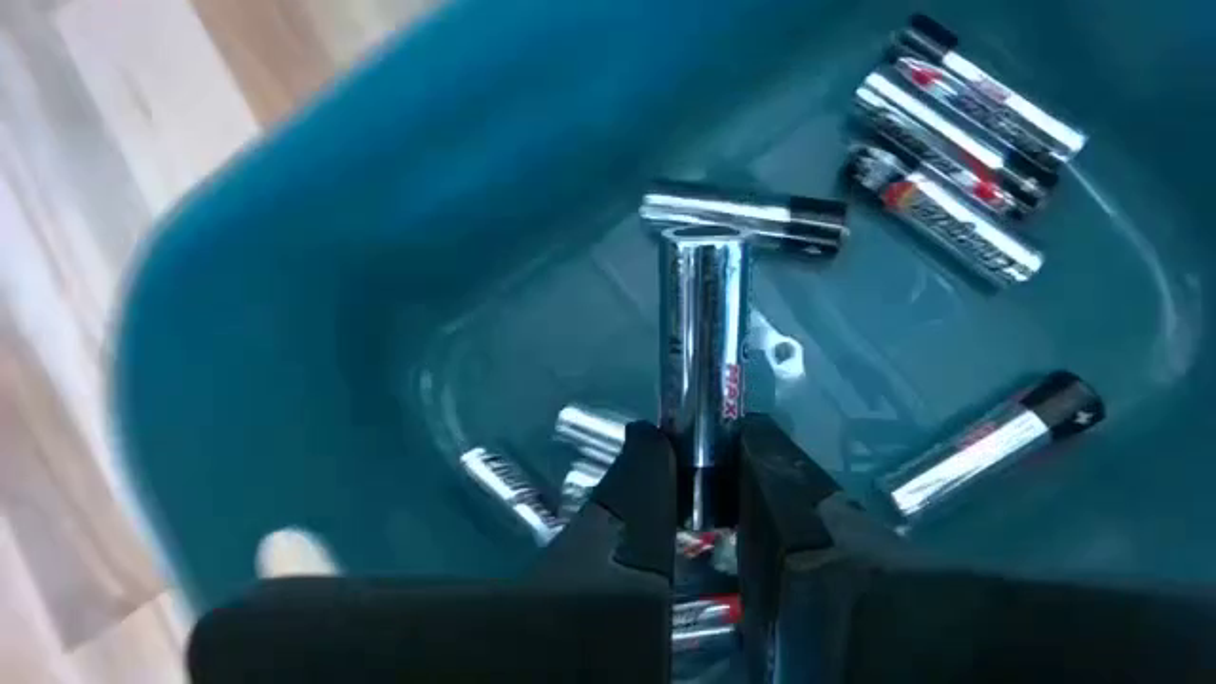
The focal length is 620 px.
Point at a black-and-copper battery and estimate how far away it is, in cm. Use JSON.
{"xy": [943, 75], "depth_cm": 14.4}
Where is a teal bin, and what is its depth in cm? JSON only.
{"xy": [394, 291], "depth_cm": 14.3}
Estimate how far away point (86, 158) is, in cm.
20.0
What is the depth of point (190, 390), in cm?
10.4
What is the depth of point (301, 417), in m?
0.124
